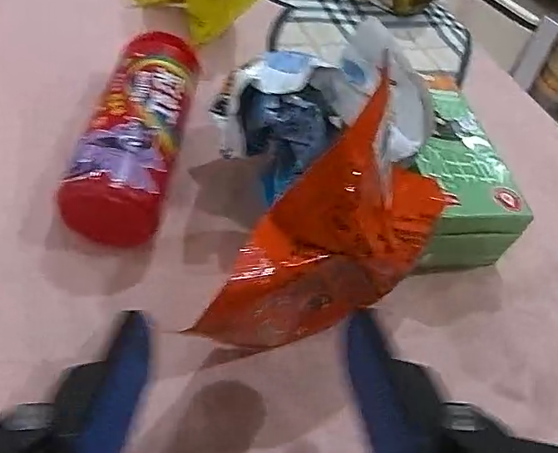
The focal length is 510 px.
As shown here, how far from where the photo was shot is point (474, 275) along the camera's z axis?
193mm

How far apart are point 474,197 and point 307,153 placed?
66mm

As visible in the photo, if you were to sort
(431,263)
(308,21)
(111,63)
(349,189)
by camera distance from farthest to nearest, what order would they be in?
(308,21) → (111,63) → (431,263) → (349,189)

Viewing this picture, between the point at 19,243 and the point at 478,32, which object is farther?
the point at 478,32

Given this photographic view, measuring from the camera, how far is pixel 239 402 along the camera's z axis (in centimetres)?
13.9

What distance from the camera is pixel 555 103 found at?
1.07 meters

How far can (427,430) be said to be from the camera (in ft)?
0.26

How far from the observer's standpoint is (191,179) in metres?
0.19

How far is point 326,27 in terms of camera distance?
0.930ft

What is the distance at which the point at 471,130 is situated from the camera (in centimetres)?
20.2

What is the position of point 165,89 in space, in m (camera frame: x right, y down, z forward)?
(-0.040, -0.049, 0.175)

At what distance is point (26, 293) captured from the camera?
14.0cm

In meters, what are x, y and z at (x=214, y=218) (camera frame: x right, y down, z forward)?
(-0.022, -0.003, 0.177)

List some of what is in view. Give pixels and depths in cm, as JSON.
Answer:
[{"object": "crumpled blue-and-white wrapper", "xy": [277, 120], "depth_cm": 15.3}, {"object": "green carton", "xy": [476, 178], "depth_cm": 18.3}, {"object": "red snack tube", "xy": [135, 136], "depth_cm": 15.6}, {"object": "orange snack wrapper", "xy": [327, 244], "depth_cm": 11.9}]

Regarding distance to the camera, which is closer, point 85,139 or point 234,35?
point 85,139

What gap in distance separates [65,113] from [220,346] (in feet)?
0.37

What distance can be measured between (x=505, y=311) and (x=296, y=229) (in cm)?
11.3

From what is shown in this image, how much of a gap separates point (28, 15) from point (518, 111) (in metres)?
0.28
